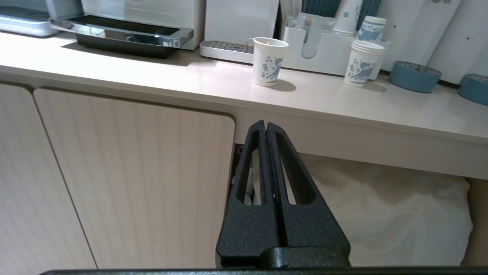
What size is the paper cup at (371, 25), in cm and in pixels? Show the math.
Physical size ≈ 5.9 cm
Edges: (368, 41), (374, 17)
Apparent size = sqrt((374 - 368)^2 + (41 - 17)^2) = 25 px
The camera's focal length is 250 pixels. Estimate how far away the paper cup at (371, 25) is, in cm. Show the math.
Distance from the camera = focal length * physical size / apparent size = 250 * 5.9 / 25 = 59.0 cm
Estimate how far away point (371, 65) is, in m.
0.60
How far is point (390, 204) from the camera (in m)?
0.74
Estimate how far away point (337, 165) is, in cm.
79.4
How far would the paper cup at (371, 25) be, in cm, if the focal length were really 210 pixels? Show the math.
Distance from the camera = focal length * physical size / apparent size = 210 * 5.9 / 25 = 49.6 cm
